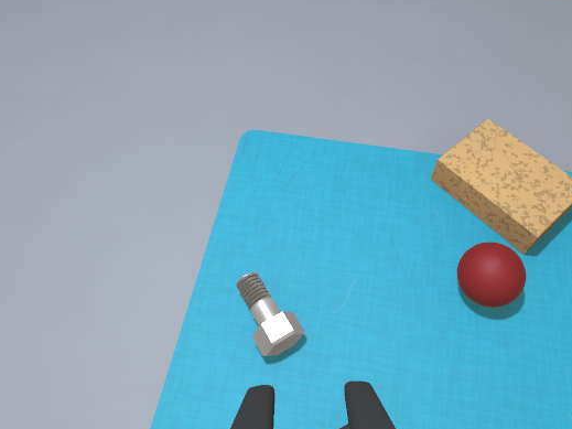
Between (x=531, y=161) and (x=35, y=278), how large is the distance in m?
0.35

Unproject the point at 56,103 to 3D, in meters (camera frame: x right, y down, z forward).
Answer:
(-0.191, -0.093, 0.432)

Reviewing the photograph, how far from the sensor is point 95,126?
0.42 metres

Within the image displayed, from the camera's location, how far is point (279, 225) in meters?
0.36

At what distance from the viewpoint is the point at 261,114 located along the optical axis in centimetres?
41.7

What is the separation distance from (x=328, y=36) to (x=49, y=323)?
32.4cm

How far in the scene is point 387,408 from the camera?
0.30 m

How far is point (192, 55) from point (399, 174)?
0.704 feet

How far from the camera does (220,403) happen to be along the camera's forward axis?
0.30 metres

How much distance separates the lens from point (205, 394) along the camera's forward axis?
307mm

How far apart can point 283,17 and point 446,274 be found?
0.28m

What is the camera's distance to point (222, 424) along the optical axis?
298 mm

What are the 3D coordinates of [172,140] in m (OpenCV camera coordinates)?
(-0.089, -0.058, 0.407)

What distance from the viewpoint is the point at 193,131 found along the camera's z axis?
41.1cm
